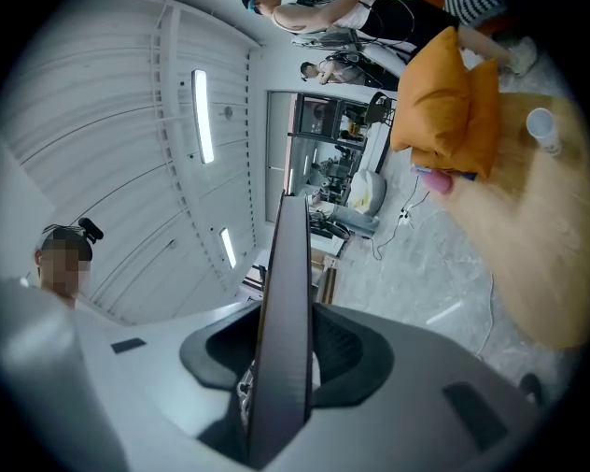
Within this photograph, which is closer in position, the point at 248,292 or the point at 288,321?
the point at 288,321

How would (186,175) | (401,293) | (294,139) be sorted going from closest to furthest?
(401,293) < (186,175) < (294,139)

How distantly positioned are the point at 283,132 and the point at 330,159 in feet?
4.368

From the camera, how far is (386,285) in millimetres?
1401

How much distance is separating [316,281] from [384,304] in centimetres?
364.5

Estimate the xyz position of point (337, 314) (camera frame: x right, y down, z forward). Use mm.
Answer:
(25, 46, 76)

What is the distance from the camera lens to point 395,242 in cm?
149.2

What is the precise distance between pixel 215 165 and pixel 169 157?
0.926 m

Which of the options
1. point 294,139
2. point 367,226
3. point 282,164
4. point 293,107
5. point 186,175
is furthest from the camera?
point 282,164

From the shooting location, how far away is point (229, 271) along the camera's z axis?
3712 mm

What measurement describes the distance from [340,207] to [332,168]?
5.901ft

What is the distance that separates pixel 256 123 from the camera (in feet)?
8.398

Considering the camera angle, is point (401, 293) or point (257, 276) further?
point (257, 276)

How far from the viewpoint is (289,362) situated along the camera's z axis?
0.067m

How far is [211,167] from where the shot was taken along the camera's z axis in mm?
2100

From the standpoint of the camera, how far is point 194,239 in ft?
7.355

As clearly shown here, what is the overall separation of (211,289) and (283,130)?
4.162 m

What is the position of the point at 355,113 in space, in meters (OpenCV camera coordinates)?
(1.277, -2.550, 2.291)

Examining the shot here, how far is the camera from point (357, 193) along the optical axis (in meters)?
2.663

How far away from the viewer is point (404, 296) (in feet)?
3.407

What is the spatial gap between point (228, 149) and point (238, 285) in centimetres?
392.9

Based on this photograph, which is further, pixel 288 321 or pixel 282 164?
pixel 282 164

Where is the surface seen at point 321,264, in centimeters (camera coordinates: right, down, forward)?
(85.1, 92.5, 442.1)
